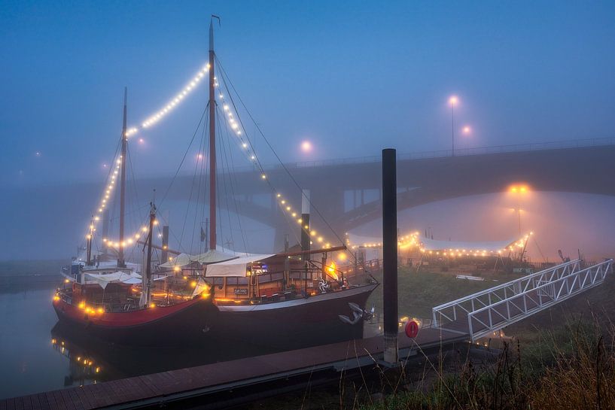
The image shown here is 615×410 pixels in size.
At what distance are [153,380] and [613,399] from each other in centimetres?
1045

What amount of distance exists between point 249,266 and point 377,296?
1568 centimetres

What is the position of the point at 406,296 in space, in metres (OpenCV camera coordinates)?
(7.68, 7.10, 28.44)

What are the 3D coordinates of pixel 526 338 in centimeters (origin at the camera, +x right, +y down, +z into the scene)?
(921, 563, 1546)

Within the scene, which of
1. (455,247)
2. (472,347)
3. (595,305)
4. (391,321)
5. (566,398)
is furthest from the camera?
(455,247)

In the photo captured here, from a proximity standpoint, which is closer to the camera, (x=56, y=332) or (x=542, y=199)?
(x=56, y=332)

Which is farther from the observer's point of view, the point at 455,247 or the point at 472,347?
the point at 455,247

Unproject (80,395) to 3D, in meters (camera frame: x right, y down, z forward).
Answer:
(-5.71, 4.80, 9.27)

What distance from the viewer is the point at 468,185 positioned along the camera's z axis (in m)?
49.0

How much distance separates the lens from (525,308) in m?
15.9

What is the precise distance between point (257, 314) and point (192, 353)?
381 centimetres

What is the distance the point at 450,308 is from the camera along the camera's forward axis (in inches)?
931

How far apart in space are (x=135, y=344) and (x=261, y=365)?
10.6 meters

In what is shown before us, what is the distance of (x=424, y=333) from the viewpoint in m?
15.2

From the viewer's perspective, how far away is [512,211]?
2068 inches

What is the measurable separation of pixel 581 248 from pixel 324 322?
3997 centimetres

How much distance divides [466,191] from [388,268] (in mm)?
43691

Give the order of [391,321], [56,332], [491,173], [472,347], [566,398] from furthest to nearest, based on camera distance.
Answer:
[491,173] → [56,332] → [472,347] → [391,321] → [566,398]

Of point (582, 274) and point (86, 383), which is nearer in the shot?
point (86, 383)

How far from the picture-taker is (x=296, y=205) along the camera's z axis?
207 feet

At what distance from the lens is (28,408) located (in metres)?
8.62

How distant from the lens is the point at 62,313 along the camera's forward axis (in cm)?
2547

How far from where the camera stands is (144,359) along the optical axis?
17.3 m
